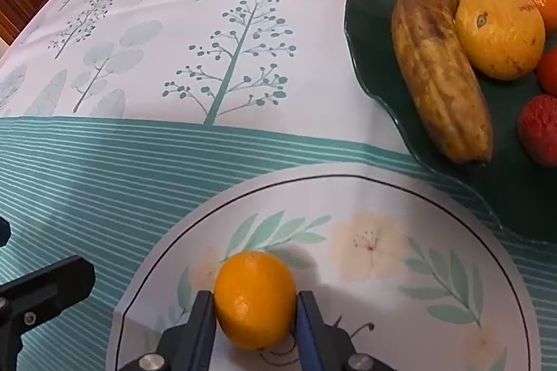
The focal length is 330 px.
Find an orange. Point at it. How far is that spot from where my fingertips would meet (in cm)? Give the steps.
Where the fingertips would meet: at (257, 304), depth ≈ 12.9 cm
Orange: at (254, 287), depth ≈ 10.8 cm
Forward = object depth - fingertip depth = 10.8 - 12.9 = -2.1 cm
Right of the fingertips ≈ -0.1 cm
Down from the fingertips ≈ -1.2 cm
Total distance = √(forward² + right² + down²) = √((-2.1)² + (-0.1)² + (-1.2)²) = 2.4 cm
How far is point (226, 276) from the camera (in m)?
0.11
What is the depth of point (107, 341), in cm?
14.5
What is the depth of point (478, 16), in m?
0.11
